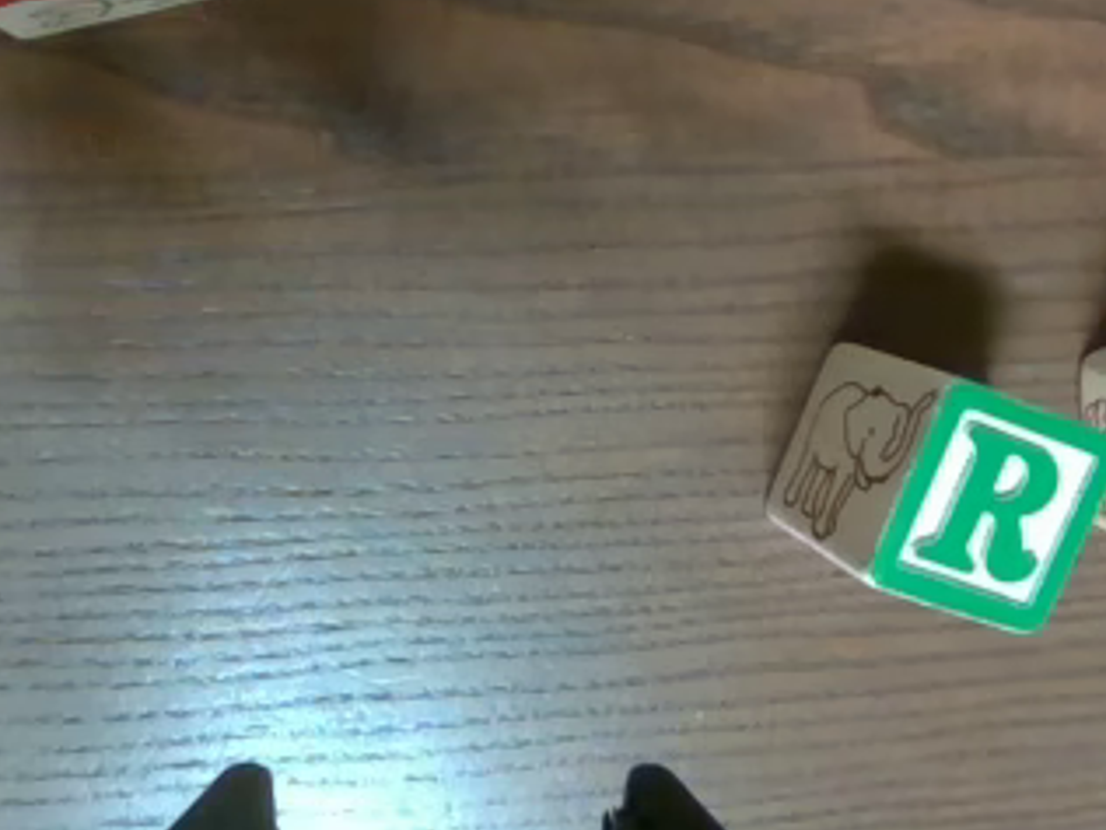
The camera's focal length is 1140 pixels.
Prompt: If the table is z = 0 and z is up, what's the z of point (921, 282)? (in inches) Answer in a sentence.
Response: Point (921, 282) is 0.0 inches above the table.

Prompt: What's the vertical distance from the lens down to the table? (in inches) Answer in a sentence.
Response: The camera is 6.2 inches above the table.

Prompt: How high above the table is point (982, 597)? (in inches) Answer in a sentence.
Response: Relative to the table, the height of point (982, 597) is 1.2 inches.

